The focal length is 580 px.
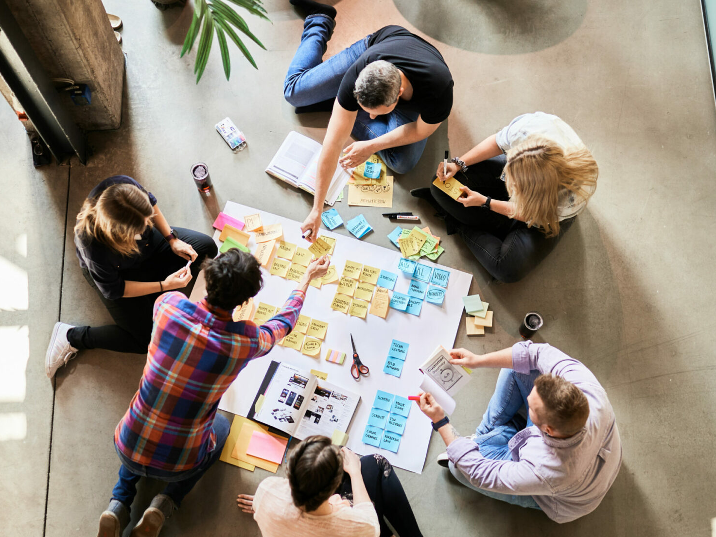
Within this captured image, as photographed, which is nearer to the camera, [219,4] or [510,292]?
[219,4]

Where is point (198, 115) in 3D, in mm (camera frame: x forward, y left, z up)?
(3606, 1000, 951)

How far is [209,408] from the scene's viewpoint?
8.22ft

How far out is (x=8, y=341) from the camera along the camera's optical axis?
10.3 feet

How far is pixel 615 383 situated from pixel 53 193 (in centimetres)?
340

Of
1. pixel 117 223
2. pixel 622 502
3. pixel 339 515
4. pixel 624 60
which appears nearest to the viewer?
pixel 339 515

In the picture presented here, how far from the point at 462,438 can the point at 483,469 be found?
0.55 feet

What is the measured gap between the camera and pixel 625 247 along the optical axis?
3494 mm

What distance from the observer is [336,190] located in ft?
11.2

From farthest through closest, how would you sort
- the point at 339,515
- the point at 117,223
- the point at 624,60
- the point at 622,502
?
1. the point at 624,60
2. the point at 622,502
3. the point at 117,223
4. the point at 339,515

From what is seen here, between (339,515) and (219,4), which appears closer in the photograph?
(339,515)

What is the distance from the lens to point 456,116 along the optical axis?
3711 mm

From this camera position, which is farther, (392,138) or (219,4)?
(392,138)

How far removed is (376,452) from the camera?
117 inches

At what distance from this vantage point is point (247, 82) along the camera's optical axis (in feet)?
12.2

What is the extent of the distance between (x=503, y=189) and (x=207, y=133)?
181cm

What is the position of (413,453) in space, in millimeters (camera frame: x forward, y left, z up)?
(2969, -285, -950)

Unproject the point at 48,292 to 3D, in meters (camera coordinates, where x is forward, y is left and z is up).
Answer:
(3.22, 1.75, -0.14)

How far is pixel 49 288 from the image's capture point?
3.23 meters

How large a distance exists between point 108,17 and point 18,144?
0.96 metres

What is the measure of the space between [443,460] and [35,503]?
2094 mm

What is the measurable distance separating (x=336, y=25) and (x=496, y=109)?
1.21 meters

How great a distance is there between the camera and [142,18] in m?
3.80
